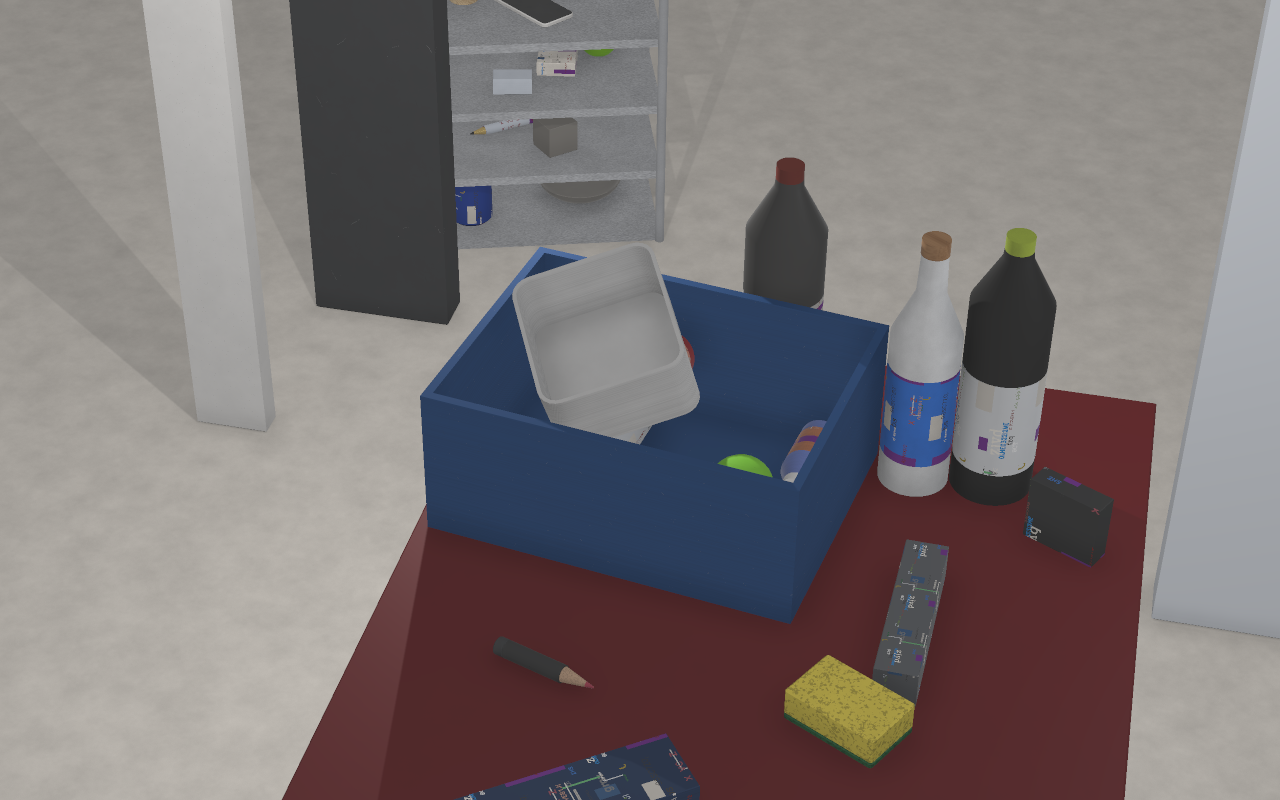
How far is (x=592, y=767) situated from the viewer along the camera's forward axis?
2.001 m

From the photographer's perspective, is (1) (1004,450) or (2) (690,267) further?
(2) (690,267)

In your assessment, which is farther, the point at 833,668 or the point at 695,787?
the point at 833,668

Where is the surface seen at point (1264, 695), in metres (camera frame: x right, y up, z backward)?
(0.908, -0.429, -3.293)

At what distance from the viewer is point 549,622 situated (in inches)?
88.70

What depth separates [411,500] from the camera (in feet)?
11.920

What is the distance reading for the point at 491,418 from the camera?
88.61 inches

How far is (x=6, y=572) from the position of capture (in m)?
3.482

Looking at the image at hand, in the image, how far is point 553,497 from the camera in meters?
2.279

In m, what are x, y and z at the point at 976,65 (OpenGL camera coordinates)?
(0.719, 0.714, -4.839)

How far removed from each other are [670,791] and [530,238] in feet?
7.741

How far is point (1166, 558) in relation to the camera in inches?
131.80

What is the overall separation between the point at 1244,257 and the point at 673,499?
1.155m

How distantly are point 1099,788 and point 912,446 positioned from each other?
1.482 ft

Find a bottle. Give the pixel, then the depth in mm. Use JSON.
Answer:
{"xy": [1003, 377], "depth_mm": 2310}

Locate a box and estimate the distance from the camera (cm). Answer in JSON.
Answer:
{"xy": [1068, 516], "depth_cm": 231.5}

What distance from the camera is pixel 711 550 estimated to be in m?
2.239

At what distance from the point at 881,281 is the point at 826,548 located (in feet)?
6.162

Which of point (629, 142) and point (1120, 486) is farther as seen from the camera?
point (629, 142)
